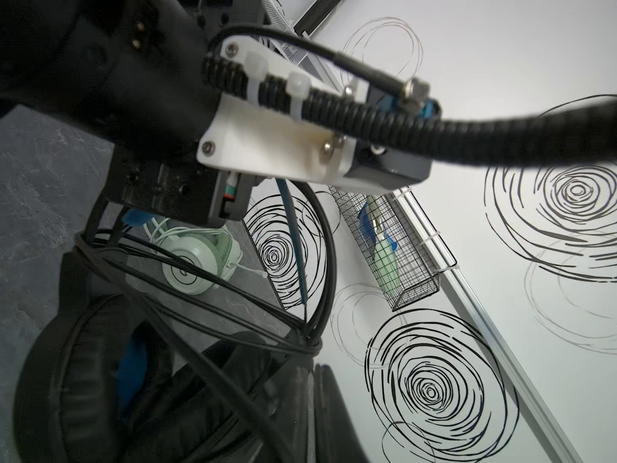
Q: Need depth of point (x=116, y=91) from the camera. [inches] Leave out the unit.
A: 3.5
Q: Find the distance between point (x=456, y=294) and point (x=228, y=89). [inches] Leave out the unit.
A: 24.7
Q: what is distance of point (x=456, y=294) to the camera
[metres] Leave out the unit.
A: 0.576
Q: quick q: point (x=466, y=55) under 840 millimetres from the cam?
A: yes
